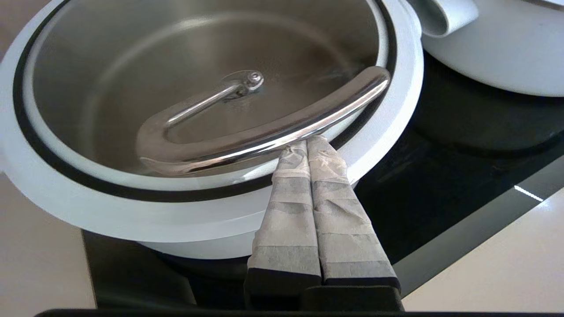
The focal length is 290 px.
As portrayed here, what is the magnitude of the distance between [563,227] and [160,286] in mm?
385

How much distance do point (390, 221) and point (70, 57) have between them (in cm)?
34.4

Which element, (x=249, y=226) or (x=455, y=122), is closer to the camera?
(x=249, y=226)

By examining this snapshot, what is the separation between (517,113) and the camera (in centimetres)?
34.2

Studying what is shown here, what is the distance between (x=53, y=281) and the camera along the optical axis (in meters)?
0.259

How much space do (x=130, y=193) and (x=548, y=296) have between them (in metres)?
0.341

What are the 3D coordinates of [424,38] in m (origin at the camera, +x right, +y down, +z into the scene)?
(0.185, -0.161, 0.366)

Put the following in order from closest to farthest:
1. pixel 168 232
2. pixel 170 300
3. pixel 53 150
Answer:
1. pixel 168 232
2. pixel 53 150
3. pixel 170 300

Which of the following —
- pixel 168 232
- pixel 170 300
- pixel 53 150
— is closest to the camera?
pixel 168 232

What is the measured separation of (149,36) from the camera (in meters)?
0.333

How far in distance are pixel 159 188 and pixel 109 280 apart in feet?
0.509

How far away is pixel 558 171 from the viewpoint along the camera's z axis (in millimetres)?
303

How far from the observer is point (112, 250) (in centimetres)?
27.1

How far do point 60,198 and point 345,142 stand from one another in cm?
17.3

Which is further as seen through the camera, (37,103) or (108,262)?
(108,262)

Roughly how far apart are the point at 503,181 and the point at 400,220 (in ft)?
0.411

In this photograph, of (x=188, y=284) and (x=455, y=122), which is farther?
(x=455, y=122)

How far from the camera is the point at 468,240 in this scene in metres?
0.270

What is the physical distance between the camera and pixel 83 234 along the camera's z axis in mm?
279

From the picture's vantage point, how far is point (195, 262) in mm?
264

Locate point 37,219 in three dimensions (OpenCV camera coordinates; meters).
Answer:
(-0.251, 0.057, 0.290)

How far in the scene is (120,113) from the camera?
11.71 inches

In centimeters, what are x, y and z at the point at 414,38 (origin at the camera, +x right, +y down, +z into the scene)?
(10.2, -9.6, 21.8)
